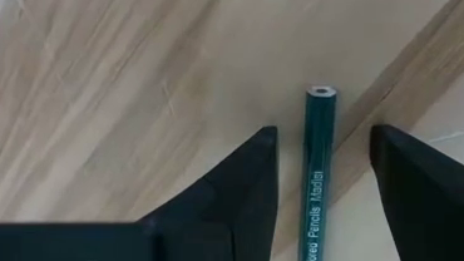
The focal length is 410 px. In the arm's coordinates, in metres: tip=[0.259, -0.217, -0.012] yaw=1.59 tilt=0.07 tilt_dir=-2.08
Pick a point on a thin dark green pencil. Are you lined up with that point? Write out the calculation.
Thin dark green pencil: at (321, 99)
Going straight down, the gripper lands at: (324, 142)
Error right in the image ~ -0.001 m
Error up in the image ~ 0.015 m
Image right, in the arm's axes = (cos(yaw), sin(yaw)) = (cos(1.59), sin(1.59)) = (-0.019, 1.000)
Image up, in the arm's axes = (-sin(yaw), cos(yaw)) = (-1.000, -0.019)
Move = error right * image right + error up * image up = -0.001 * (-0.019, 1.000) + 0.015 * (-1.000, -0.019) = (-0.015, -0.001) m
Target = tip + move = (0.259, -0.217) + (-0.015, -0.001) = (0.244, -0.218) m
Distance to move = sqrt((-0.015)**2 + (-0.001)**2) = 0.015 m
Lined up (within 0.02 m)? 0.015 < 0.02, so yes
